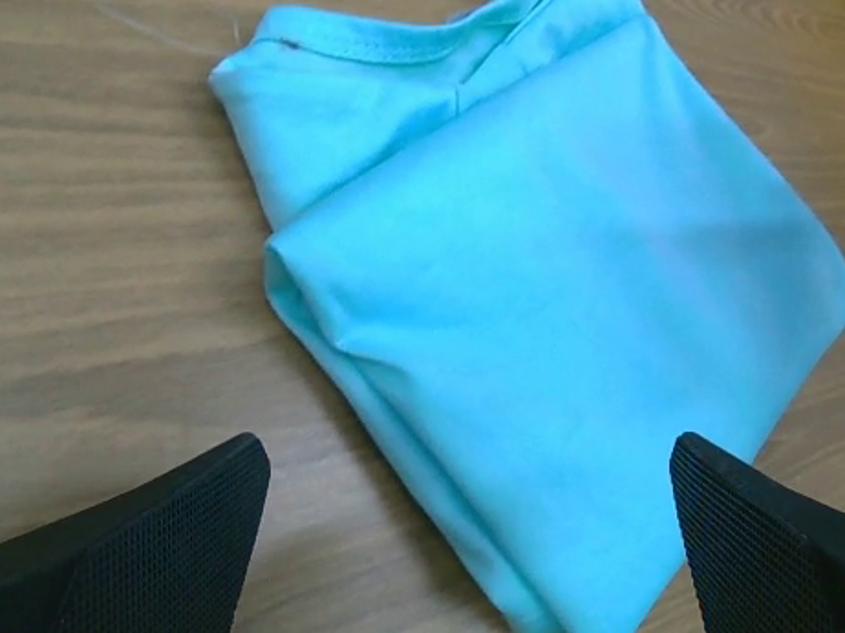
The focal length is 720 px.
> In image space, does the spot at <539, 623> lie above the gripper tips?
no
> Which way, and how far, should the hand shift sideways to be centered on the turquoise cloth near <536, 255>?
right 0.022 m
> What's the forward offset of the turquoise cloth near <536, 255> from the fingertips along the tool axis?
approx. 0.115 m
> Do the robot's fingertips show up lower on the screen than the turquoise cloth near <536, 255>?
yes
